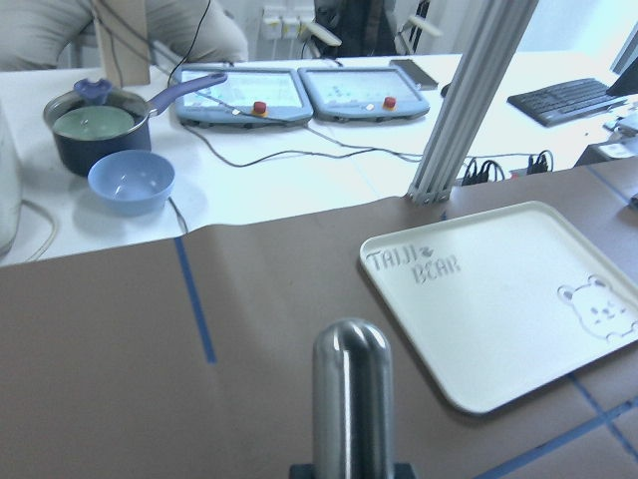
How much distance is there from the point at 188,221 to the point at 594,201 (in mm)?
725

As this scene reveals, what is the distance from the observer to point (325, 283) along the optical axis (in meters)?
0.597

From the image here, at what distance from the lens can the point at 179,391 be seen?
0.465 meters

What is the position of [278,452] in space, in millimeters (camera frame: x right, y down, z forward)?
(-39, 199, 438)

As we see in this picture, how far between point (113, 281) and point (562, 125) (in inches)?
48.13

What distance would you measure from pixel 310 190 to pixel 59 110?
0.488 metres

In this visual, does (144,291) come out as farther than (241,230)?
No

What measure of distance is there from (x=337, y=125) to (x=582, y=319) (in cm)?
66.7

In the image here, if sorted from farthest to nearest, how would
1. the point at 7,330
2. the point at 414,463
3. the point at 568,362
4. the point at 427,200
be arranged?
1. the point at 427,200
2. the point at 568,362
3. the point at 7,330
4. the point at 414,463

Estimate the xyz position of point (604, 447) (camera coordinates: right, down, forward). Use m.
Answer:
(0.308, 0.222, 0.498)

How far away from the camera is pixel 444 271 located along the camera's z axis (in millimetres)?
652

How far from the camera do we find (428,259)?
2.174ft

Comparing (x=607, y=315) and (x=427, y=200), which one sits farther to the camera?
(x=427, y=200)

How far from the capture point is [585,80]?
4.898 ft

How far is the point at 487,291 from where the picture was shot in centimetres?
63.7

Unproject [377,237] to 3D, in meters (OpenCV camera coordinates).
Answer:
(0.083, -0.008, 0.668)

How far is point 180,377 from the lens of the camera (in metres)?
0.475

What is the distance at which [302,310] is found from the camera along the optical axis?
562mm

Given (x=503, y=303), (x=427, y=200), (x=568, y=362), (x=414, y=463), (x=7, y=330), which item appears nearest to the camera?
(x=414, y=463)

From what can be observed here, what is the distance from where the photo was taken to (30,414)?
0.426m

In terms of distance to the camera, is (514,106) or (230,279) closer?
(230,279)

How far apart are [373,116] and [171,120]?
1.496 ft
